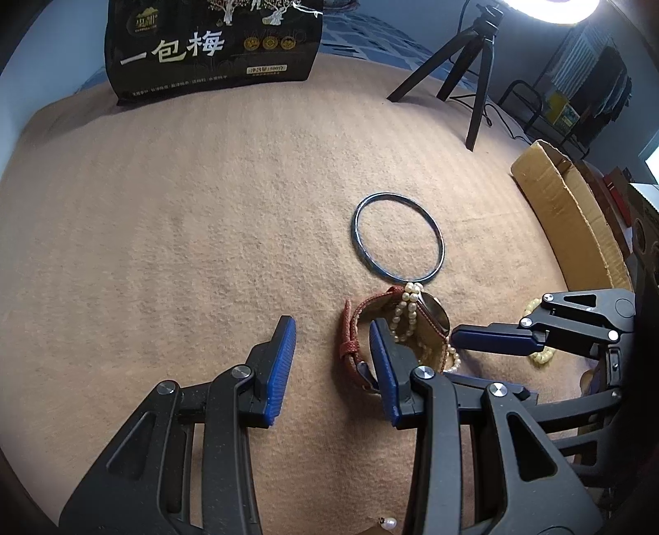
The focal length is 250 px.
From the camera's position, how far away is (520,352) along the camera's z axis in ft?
0.35

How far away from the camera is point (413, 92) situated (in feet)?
0.99

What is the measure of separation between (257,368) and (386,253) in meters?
0.11

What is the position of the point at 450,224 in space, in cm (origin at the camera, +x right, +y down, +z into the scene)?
(9.5, -2.7, 18.3)

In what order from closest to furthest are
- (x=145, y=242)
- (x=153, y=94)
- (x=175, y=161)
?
(x=145, y=242) < (x=175, y=161) < (x=153, y=94)

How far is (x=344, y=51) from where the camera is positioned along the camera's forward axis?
14.76 inches

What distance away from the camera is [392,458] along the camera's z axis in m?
0.10

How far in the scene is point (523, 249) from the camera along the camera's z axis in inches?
7.73

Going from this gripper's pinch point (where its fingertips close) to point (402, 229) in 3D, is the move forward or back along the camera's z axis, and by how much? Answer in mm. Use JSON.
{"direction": "forward", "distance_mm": 38}

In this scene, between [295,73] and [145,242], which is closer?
[145,242]

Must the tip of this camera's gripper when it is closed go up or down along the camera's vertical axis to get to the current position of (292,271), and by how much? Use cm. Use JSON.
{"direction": "up", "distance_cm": 2.8}

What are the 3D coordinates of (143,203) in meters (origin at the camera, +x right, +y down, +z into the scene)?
(-0.126, -0.038, 0.133)

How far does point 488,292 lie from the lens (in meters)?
0.16

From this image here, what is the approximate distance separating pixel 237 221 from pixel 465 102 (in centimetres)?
44.9

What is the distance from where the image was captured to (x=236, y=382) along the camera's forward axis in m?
0.07

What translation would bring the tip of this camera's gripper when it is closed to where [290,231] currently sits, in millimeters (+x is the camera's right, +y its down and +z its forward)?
(-23, -51, 18)

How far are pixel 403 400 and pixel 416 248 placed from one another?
0.373ft

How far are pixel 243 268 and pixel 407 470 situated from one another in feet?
0.47

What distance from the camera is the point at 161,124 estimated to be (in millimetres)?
169

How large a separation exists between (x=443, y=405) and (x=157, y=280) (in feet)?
0.47

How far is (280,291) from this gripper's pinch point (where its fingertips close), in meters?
0.03

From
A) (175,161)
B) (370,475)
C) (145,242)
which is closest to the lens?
(370,475)

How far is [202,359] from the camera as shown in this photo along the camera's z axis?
0.344 ft

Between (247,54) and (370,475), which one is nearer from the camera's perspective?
(370,475)

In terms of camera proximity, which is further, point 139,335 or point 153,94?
point 153,94

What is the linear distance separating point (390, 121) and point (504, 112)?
46.8cm

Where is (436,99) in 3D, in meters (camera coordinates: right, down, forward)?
(0.167, -0.252, 0.315)
